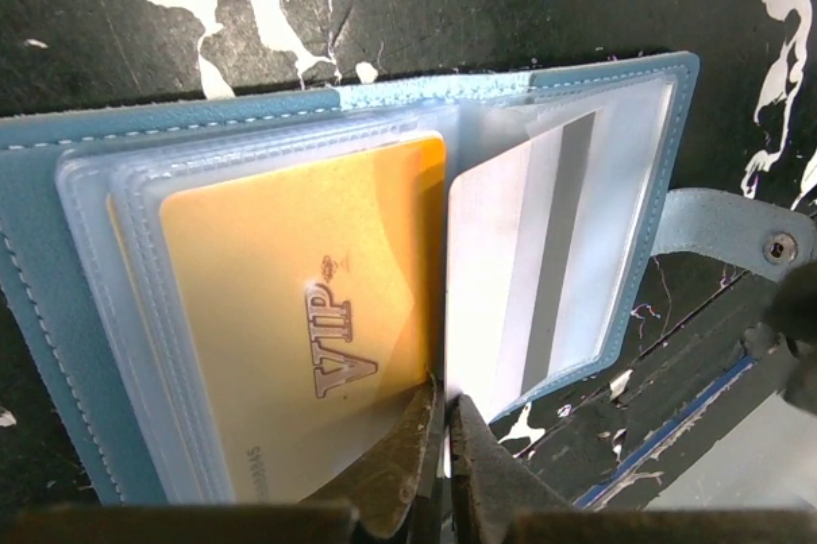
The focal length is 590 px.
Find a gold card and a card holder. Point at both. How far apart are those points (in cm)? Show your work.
Gold card: at (307, 243), depth ≈ 10.6 cm
Card holder: at (88, 185), depth ≈ 8.7 cm
Gap in the image plane ≈ 2.9 cm
Depth gap = 10.6 - 8.7 = 1.9 cm
Straight-line distance = √(gap in the image plane² + depth gap²) = √(2.9² + 1.9²) = 3.5 cm
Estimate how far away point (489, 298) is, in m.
0.142
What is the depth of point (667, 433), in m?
0.280
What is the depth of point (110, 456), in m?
0.115
